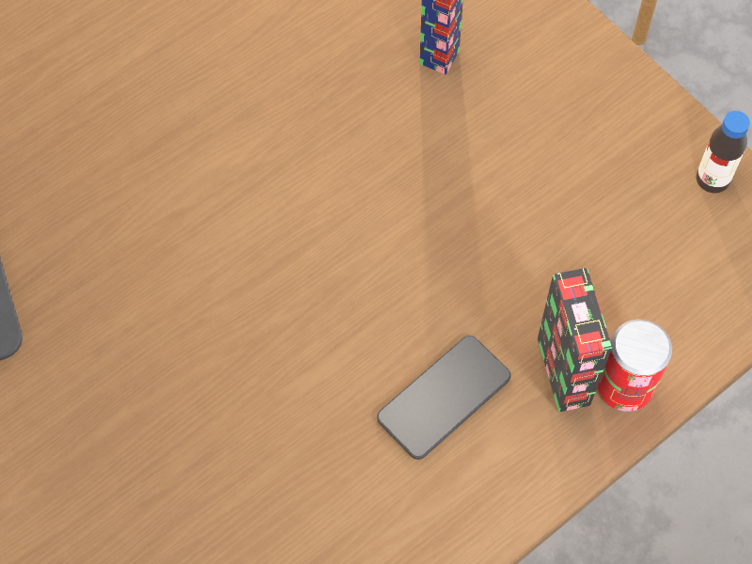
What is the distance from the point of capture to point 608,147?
1.74 metres

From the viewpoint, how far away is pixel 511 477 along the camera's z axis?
1.56 meters

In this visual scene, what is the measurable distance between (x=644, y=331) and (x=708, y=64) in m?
1.32

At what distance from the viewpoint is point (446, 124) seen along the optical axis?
1.76 m

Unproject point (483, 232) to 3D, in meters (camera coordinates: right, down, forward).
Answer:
(0.132, -0.061, 1.692)

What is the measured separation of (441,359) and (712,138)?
417 mm

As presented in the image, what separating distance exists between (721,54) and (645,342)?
4.447 feet

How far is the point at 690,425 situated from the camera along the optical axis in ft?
7.75

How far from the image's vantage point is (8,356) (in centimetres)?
162.4

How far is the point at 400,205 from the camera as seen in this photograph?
171.0cm

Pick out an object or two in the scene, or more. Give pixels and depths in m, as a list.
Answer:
- can [634, 365]: 1.483 m
- bottle [724, 152]: 1.629 m

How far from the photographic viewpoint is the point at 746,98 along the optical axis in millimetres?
2645

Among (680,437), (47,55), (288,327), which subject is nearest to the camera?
(288,327)

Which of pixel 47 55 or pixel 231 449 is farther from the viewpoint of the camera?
pixel 47 55

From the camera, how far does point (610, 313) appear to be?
1644 mm

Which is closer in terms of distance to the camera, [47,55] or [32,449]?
[32,449]

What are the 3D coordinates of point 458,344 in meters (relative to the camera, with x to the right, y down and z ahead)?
(0.097, 0.074, 1.619)

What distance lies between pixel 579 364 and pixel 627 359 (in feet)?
0.20
